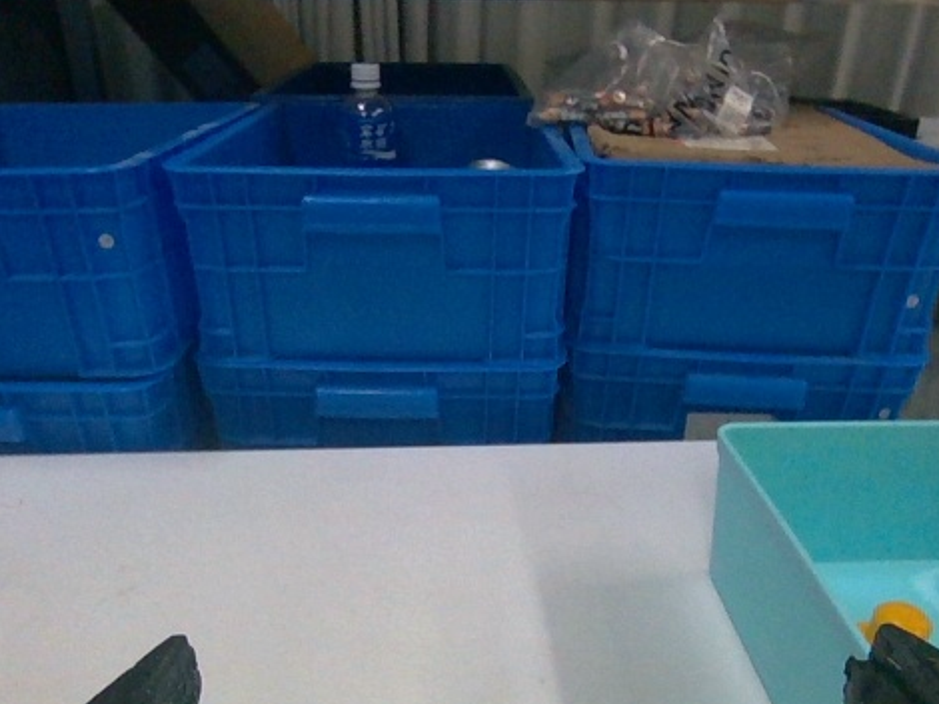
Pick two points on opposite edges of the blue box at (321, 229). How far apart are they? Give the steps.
Real size ≈ 28.9 cm
Opposite edges: (188, 228), (565, 233)
Apparent size = √((565 - 188)² + (233 - 228)²) = 377 px
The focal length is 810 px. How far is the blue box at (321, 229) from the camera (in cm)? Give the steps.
Depth = focal length × real size / apparent size = 810 × 28.9 / 377 = 62.1 cm
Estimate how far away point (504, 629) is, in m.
0.468
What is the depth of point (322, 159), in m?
0.948
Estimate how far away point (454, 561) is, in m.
0.525
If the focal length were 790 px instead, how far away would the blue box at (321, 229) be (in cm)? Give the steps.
Depth = focal length × real size / apparent size = 790 × 28.9 / 377 = 60.6 cm
